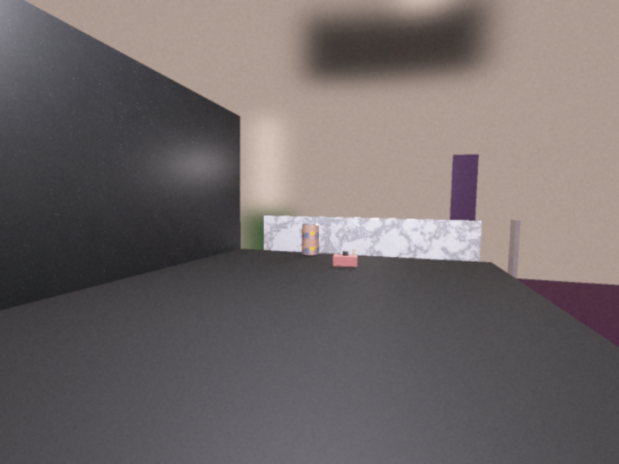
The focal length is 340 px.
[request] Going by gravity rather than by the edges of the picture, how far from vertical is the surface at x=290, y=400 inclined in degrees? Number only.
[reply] 90
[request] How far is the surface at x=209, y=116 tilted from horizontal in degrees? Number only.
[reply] 90
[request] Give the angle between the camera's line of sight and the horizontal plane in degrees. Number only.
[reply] 5
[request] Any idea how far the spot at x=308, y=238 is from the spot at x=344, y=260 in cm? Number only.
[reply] 24.0
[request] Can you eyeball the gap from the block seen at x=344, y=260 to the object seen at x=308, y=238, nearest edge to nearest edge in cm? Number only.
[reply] 17.4
